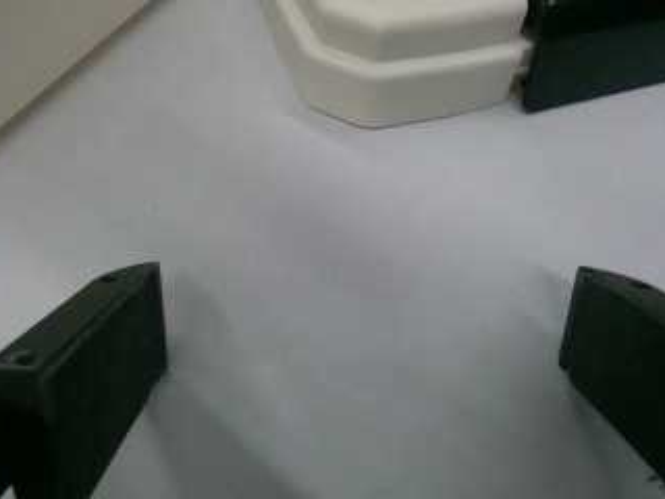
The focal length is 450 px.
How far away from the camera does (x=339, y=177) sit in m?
0.120

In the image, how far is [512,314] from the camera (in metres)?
0.104

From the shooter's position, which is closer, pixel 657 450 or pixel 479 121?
pixel 657 450

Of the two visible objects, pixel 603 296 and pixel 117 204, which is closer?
pixel 603 296

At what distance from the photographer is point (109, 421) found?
0.066 metres

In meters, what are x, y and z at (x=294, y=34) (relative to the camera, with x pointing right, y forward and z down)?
(-0.010, 0.121, -0.058)

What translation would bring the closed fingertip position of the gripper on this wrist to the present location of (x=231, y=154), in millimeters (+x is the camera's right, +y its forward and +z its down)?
(-33, 11, -35)

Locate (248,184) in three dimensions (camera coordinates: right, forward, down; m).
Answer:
(-0.022, 0.119, -0.017)

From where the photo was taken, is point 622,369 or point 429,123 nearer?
point 622,369

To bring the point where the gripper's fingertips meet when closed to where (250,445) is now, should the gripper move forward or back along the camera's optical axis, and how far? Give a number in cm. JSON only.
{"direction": "back", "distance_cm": 2.2}

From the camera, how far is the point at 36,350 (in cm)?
5.6

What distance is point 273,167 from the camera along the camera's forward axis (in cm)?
12.1

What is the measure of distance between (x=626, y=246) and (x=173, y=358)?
0.111 metres

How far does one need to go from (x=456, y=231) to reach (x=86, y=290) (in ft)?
0.272

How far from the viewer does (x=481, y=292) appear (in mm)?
106

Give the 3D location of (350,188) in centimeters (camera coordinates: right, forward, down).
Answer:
(0.5, 11.9, -1.6)

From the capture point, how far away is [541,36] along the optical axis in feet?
0.381

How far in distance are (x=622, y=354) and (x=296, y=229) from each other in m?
0.072

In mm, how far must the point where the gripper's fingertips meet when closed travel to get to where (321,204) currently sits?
22

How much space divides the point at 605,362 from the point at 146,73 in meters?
0.140

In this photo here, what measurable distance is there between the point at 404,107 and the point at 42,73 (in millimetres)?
102

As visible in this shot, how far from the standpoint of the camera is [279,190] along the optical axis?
0.388ft

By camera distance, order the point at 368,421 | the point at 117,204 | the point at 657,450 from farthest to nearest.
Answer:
the point at 117,204 → the point at 368,421 → the point at 657,450

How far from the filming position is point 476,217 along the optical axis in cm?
11.6

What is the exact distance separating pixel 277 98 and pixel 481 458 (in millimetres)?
106

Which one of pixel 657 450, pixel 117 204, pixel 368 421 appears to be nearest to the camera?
pixel 657 450

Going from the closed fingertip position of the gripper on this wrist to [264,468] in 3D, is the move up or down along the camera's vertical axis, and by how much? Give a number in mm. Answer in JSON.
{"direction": "down", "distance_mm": 35}
